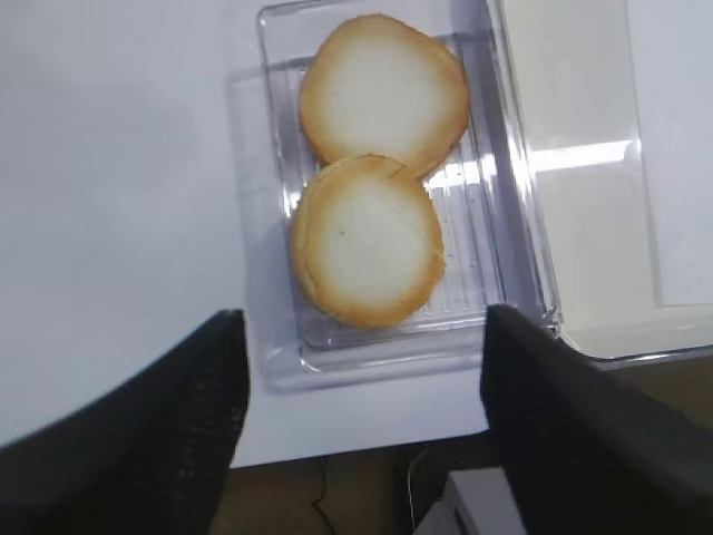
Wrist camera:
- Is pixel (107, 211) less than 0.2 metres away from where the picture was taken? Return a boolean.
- False
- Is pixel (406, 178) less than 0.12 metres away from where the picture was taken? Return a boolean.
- False
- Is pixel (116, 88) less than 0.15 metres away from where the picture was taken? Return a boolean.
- False
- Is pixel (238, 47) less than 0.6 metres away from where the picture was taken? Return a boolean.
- True
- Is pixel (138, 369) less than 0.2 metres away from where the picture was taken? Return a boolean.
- False
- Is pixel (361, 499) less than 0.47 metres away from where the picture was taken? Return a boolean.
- False
